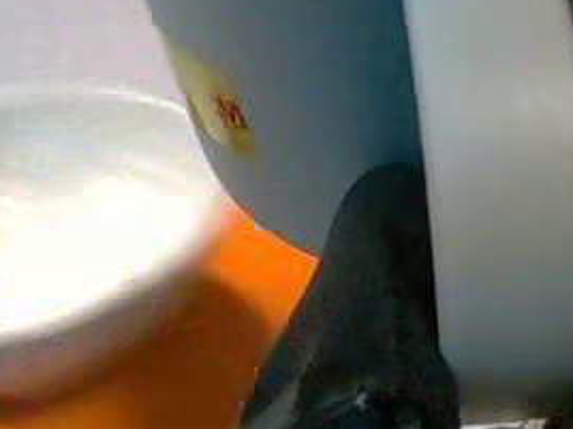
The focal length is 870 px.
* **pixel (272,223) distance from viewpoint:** 126 millimetres
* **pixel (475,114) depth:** 61 millimetres
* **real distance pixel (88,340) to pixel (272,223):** 182 millimetres
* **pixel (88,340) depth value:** 293 millimetres
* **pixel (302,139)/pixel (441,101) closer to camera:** pixel (441,101)
